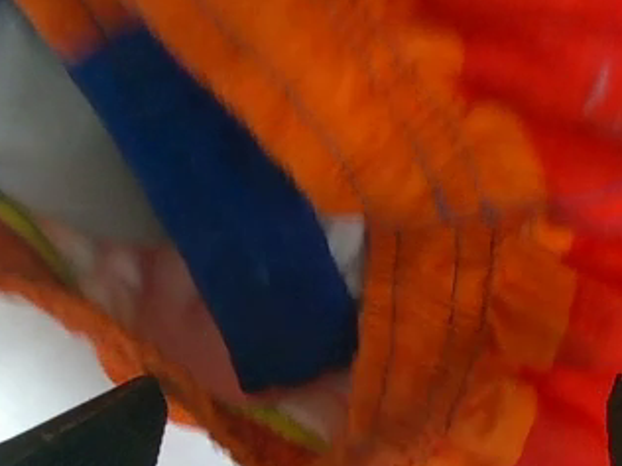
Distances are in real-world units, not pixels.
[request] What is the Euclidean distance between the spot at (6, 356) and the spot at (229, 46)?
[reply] It comes to 10.2 cm.
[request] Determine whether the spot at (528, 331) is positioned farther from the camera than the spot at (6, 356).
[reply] No
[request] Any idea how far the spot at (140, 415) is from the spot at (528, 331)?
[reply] It's about 7.7 cm.
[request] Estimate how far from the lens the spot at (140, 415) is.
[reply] Roughly 14.0 cm.
